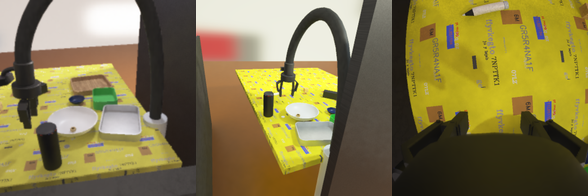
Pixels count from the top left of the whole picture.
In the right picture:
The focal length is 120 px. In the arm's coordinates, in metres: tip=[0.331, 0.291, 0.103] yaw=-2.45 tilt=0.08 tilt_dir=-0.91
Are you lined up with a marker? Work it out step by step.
Marker: at (488, 9)
Spot straight below the gripper: (494, 106)
Error right in the picture ≈ -0.009 m
Error up in the picture ≈ 0.182 m
Picture right, in the arm's axes = (cos(yaw), sin(yaw)) = (cos(-2.45), sin(-2.45)) = (-0.770, -0.638)
Picture up, in the arm's axes = (-sin(yaw), cos(yaw)) = (0.638, -0.770)
Move = error right × picture right + error up × picture up = -0.009 × (-0.770, -0.638) + 0.182 × (0.638, -0.770) = (0.123, -0.134) m
Target = tip + move = (0.331, 0.291) + (0.123, -0.134) = (0.454, 0.157) m
Distance to move = √(0.123² + (-0.134)²) = 0.182 m
Lined up (within 0.02 m)? 0.182 ≥ 0.02, so no
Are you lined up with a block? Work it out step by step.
Block: at (587, 12)
Spot straight below the gripper: (494, 106)
Error right in the picture ≈ 0.216 m
Error up in the picture ≈ 0.215 m
Picture right, in the arm's axes = (cos(yaw), sin(yaw)) = (cos(-2.45), sin(-2.45)) = (-0.770, -0.638)
Picture up, in the arm's axes = (-sin(yaw), cos(yaw)) = (0.638, -0.770)
Move = error right × picture right + error up × picture up = 0.216 × (-0.770, -0.638) + 0.215 × (0.638, -0.770) = (-0.029, -0.303) m
Target = tip + move = (0.331, 0.291) + (-0.029, -0.303) = (0.302, -0.012) m
Distance to move = √((-0.029)² + (-0.303)²) = 0.304 m
Lined up (within 0.02 m)? 0.304 ≥ 0.02, so no
